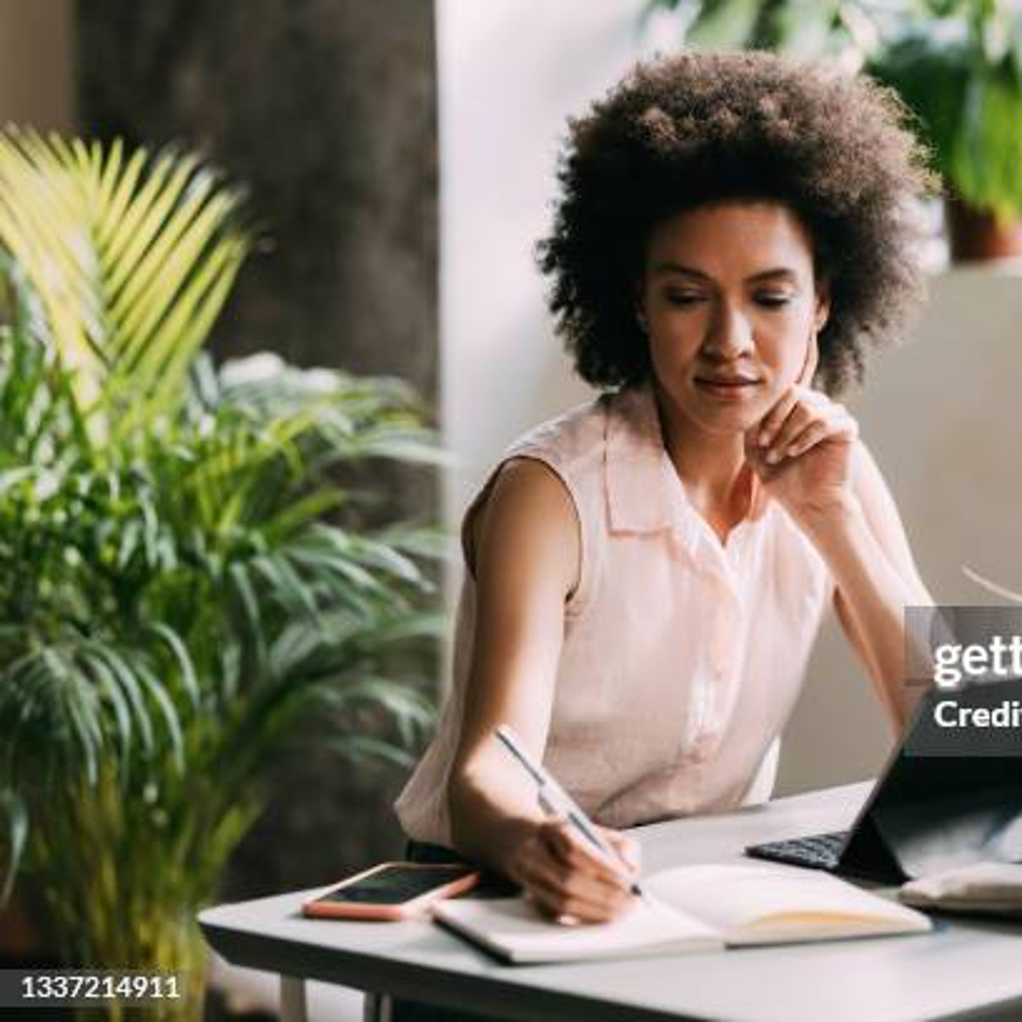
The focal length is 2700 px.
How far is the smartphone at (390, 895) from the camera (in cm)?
226.7
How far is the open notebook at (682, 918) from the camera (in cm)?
214.6
